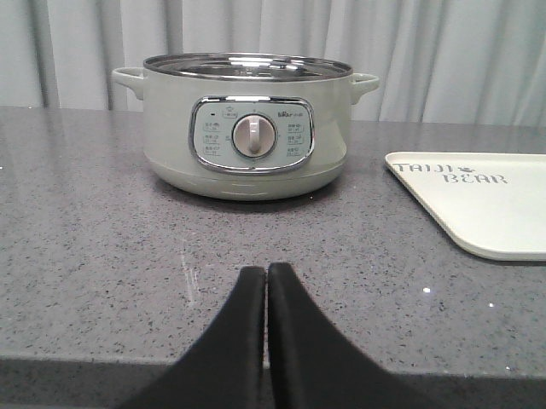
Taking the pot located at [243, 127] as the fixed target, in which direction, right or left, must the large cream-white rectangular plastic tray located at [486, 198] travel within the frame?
left
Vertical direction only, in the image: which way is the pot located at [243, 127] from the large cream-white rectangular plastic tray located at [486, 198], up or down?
up
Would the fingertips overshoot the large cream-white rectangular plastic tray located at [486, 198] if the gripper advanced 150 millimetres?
no
